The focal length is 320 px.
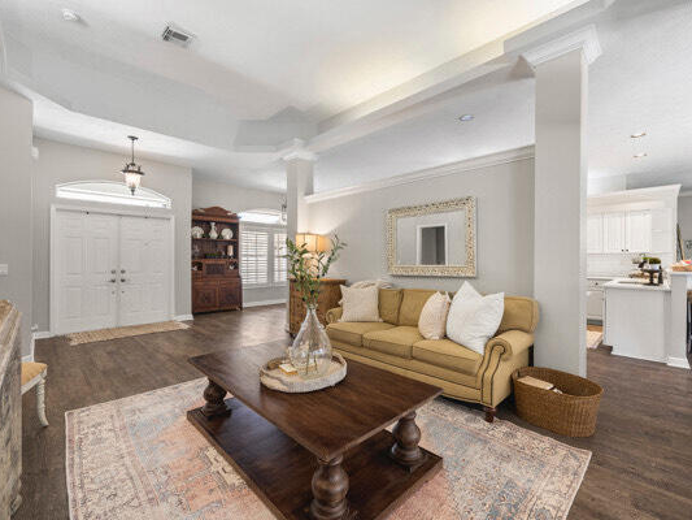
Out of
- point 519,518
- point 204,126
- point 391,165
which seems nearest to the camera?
point 519,518

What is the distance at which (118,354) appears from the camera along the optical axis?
4141 millimetres

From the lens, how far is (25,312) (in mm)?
3734

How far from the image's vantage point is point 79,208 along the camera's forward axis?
5285mm

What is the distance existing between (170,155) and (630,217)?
850 centimetres

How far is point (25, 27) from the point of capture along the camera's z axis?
3.29 m

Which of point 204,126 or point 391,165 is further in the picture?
point 391,165

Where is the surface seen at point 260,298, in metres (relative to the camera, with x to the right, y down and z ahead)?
(-2.16, 0.98, 8.35)

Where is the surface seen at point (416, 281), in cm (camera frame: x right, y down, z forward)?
(86, 26, 392)

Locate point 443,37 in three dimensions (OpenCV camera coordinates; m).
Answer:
(0.94, -2.13, 3.08)

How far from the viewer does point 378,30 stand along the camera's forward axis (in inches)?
120

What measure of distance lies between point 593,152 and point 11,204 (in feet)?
26.4

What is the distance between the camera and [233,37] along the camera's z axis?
3218 millimetres

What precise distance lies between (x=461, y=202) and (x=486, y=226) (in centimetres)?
38

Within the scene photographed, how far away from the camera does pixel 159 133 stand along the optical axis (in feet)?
15.2

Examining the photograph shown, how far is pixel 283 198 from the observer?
8.88 m

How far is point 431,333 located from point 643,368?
8.37ft

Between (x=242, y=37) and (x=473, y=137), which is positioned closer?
(x=242, y=37)

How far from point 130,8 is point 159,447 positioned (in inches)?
141

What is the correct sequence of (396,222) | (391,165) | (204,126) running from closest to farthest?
(396,222), (204,126), (391,165)

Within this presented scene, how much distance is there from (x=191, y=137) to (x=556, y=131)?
4.69 m

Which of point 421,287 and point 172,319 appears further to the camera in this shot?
point 172,319

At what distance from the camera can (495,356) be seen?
7.80ft
